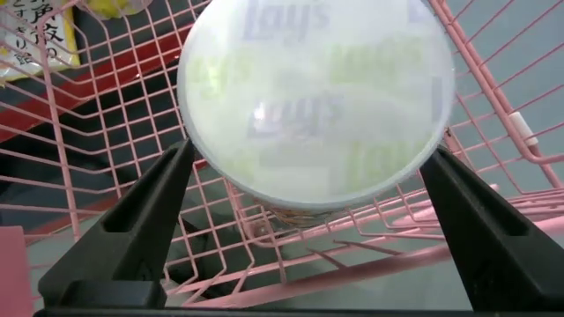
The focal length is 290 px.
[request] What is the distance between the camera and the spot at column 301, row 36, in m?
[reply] Around 0.075 m
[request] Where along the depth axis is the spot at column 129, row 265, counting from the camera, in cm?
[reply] Around 7.5 cm
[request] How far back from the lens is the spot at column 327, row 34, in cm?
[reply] Around 7.5 cm
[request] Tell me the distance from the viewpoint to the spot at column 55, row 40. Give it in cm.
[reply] Around 43.1 cm
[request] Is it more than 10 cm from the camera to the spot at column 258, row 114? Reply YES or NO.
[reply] NO
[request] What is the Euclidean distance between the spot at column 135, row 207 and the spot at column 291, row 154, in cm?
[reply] Around 5.5 cm
